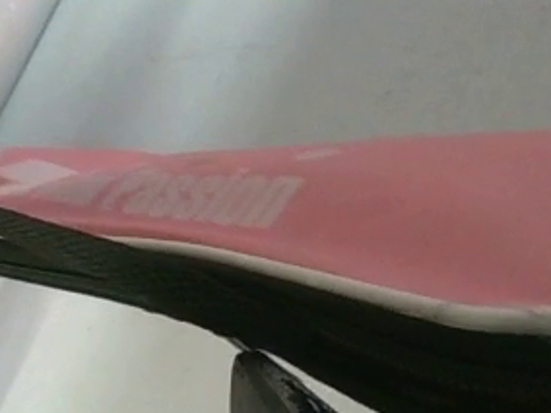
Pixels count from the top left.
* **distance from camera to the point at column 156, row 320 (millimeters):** 391
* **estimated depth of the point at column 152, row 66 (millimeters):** 529
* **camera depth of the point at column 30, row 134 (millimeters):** 648
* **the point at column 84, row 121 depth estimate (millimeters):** 573
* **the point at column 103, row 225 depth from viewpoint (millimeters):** 162
